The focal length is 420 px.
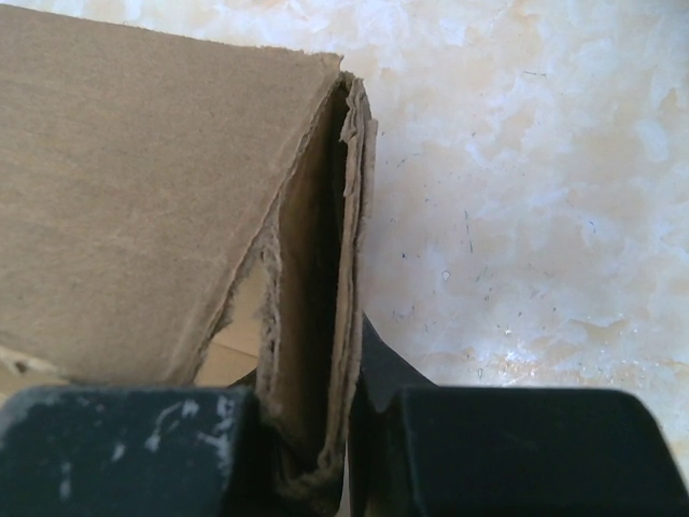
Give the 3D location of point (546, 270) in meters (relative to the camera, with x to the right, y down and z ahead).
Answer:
(0.111, 0.005, 0.231)

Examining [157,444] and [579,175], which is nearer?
[157,444]

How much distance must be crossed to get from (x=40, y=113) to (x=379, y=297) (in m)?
0.189

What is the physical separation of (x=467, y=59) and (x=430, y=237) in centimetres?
11.0

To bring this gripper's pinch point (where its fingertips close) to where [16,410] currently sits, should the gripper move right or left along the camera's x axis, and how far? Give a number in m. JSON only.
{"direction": "left", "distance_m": 0.022}

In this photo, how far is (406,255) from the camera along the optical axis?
0.805 ft

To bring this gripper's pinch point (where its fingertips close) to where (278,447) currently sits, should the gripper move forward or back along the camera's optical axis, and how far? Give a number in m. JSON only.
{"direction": "back", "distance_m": 0.100}

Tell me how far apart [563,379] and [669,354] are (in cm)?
5.4

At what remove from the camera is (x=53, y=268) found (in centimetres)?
6.4

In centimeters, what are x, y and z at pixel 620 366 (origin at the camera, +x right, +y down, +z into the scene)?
(14.5, 5.5, 21.9)

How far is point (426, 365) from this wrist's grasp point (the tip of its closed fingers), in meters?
0.108

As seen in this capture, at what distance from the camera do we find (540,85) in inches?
9.49

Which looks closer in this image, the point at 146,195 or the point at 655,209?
the point at 146,195

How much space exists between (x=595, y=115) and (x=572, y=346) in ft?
0.423

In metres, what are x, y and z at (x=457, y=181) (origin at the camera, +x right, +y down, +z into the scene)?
(0.065, -0.047, 0.244)

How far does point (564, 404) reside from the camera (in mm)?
33

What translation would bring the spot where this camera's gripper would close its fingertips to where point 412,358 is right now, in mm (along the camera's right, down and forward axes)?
(42, 34, 90)

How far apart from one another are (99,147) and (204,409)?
0.065m

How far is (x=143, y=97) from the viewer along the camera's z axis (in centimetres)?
8.3

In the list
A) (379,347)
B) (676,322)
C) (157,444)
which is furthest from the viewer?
(676,322)

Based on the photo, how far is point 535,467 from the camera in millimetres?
30

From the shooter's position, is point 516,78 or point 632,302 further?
point 516,78

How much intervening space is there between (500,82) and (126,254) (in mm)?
243

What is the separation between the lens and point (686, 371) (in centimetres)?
21.4

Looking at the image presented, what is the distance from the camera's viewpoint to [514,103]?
0.243 m

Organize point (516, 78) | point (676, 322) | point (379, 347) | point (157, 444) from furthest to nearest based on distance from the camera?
point (516, 78), point (676, 322), point (379, 347), point (157, 444)

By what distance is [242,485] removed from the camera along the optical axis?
0.121ft
